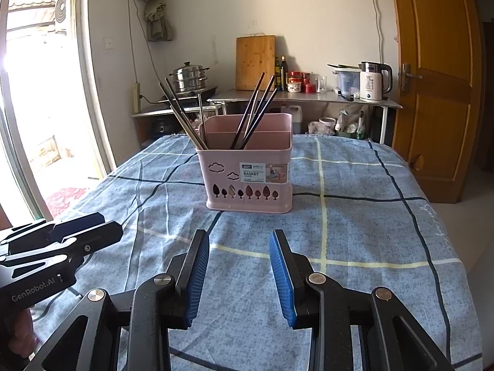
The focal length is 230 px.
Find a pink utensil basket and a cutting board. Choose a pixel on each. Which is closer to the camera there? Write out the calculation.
Pink utensil basket: at (247, 172), depth ≈ 34.1 cm
Cutting board: at (255, 62), depth ≈ 152.3 cm
Comparison: 34.1 < 152.3
Answer: pink utensil basket
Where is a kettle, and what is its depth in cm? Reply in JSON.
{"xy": [374, 80], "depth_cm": 100.1}
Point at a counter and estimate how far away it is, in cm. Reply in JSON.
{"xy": [305, 97], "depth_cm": 126.1}
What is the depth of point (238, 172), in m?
0.345
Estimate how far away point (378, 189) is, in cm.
37.3
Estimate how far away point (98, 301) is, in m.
0.062
